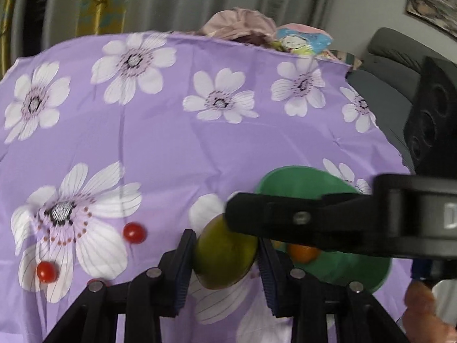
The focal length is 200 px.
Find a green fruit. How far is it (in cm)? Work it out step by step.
Location: (224, 265)
Edge pixels: (197, 239), (246, 273)
Apparent span = sqrt((246 - 197)^2 + (273 - 239)^2) = 60 px
Physical span: about 3.2 cm
Depth = focal length * physical span / apparent span = 200 * 3.2 / 60 = 10.7 cm
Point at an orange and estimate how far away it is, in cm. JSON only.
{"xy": [304, 254], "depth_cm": 22.3}
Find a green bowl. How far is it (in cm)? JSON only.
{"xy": [293, 180], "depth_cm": 28.5}
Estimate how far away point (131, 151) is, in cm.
33.8
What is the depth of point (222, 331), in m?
0.165
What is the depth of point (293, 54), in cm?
55.2
